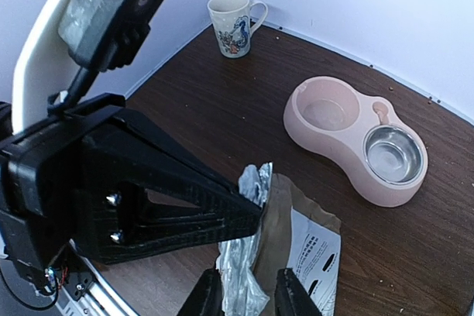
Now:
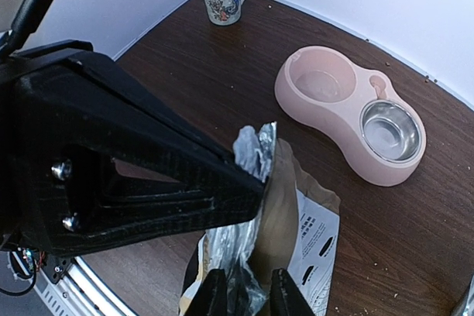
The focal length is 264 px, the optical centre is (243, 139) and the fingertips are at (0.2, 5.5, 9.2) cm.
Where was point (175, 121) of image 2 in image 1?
[195, 163]
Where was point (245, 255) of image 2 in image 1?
[249, 263]
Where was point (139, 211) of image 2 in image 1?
[168, 228]
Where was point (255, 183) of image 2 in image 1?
[254, 207]
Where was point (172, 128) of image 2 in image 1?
[193, 169]
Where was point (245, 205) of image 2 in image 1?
[247, 224]
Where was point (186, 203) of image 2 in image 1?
[203, 222]
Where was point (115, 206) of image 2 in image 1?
[149, 225]
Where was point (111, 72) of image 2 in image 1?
[146, 126]
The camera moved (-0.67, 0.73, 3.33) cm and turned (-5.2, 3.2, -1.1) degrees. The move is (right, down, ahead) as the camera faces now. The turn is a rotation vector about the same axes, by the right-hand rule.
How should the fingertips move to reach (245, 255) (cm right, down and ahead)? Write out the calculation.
Same point in image 1: (249, 263)
Lens distortion: too large to triangulate
Depth ≈ 9.7 cm
Right of the camera ≈ 0.1 cm
Down from the camera ≈ 4.6 cm
Offset = (right, down, depth) - fingertips = (0.1, 4.6, 9.7) - (0.2, 5.5, 9.2) = (-0.1, -0.9, 0.5) cm
Between the fingers? maybe
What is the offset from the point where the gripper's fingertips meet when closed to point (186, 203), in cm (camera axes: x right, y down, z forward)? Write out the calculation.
Same point in image 1: (203, 222)
Lens distortion: small
Corrected for the turn = (203, 222) rotated by (5.2, -3.2, 1.1) degrees = (188, 196)
Parallax in y = 196 - 203 = -7 px, too small to triangulate
Depth ≈ 8.7 cm
Right of the camera ≈ -2.0 cm
Down from the camera ≈ 2.2 cm
Offset = (right, down, depth) - fingertips = (-2.0, 2.2, 8.7) - (0.2, 5.5, 9.2) = (-2.2, -3.3, -0.5) cm
Between the fingers? no
